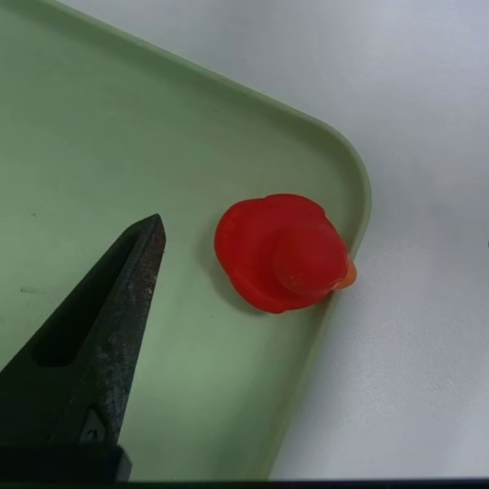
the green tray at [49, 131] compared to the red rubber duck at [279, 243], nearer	The red rubber duck
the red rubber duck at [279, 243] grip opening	4 cm
